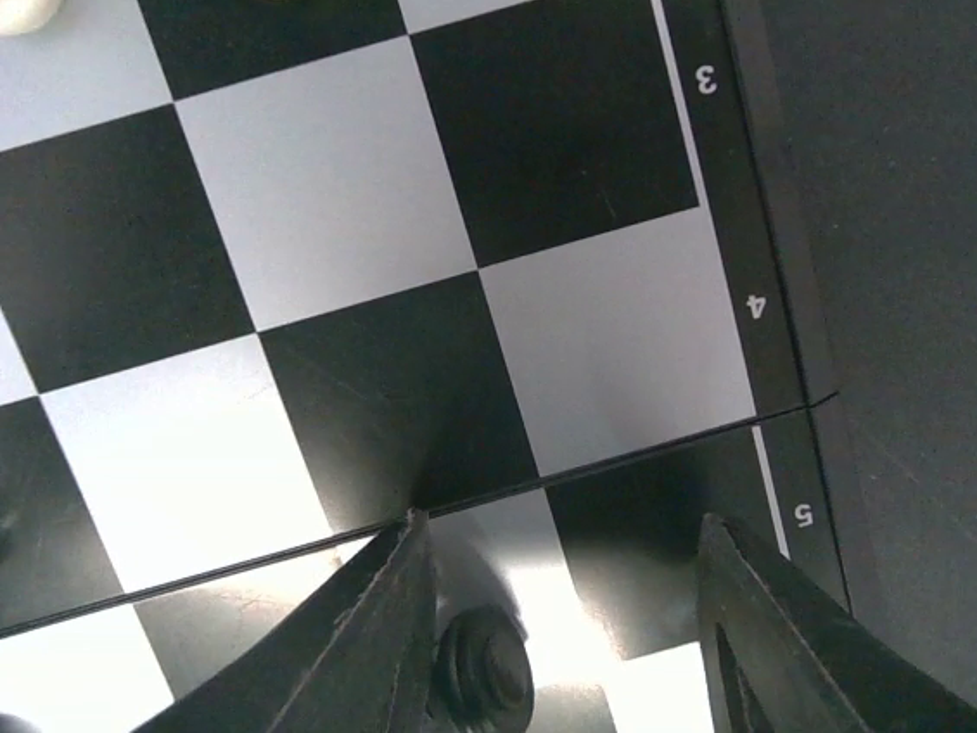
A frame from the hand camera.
[request] I'm aiming for the black pawn located at [483, 673]: left or right from here? Answer in a sentence.
[reply] With the gripper as reference, the black pawn located at [483, 673] sits to the left.
[request] For this image, determine the depth of the black pawn located at [483, 673]. Round it. Answer in a sentence.
[reply] The distance from the camera to the black pawn located at [483, 673] comes out to 4 inches.
